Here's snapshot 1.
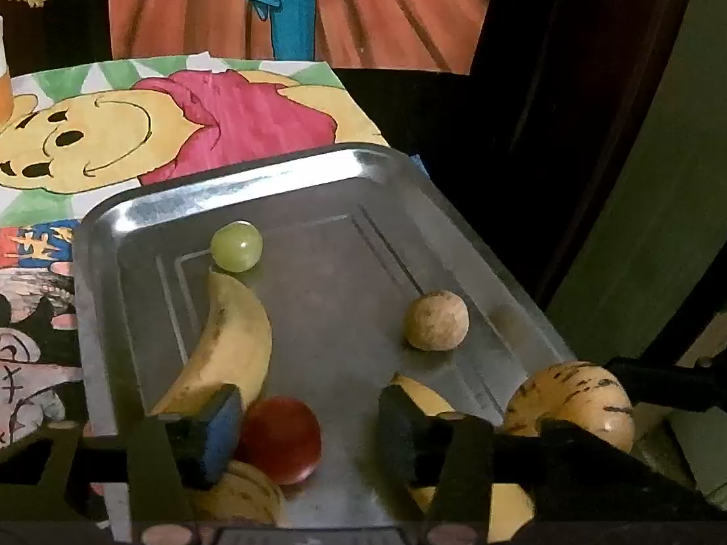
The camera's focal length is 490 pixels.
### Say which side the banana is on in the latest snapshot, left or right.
left

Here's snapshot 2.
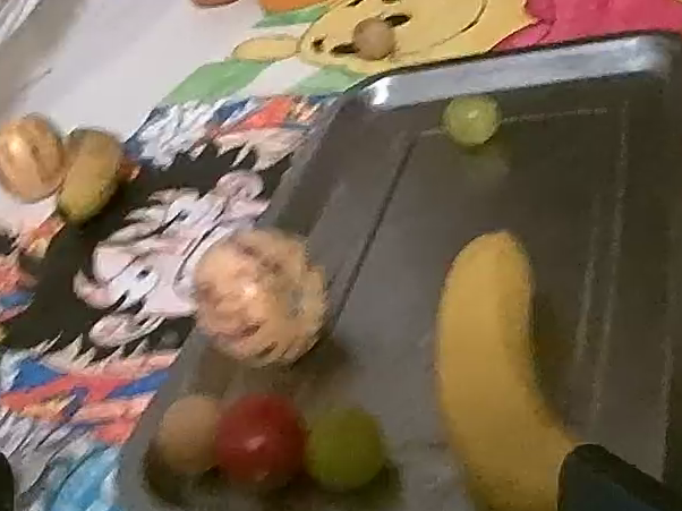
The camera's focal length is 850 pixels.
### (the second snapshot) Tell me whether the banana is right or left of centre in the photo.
right

